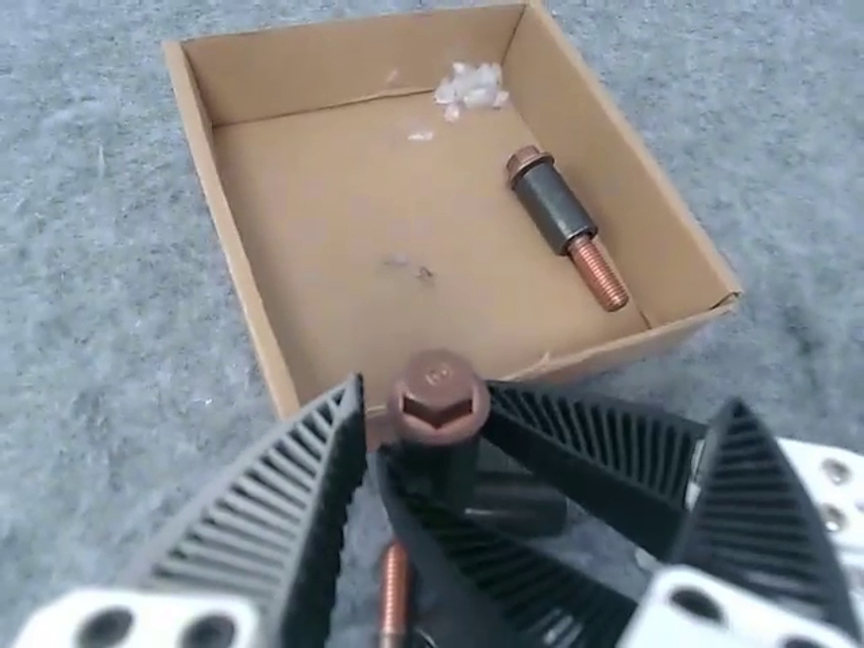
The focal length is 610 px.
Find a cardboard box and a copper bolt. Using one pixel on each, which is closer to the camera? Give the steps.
Cardboard box: at (245, 270), depth ≈ 17.3 cm
Copper bolt: at (439, 400), depth ≈ 11.8 cm
Compare the depths: 11.8 < 17.3
Closer: copper bolt
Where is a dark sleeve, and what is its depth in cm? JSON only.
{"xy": [506, 498], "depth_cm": 18.8}
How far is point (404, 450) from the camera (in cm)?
12.0
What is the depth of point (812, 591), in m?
0.071
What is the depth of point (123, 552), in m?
0.174
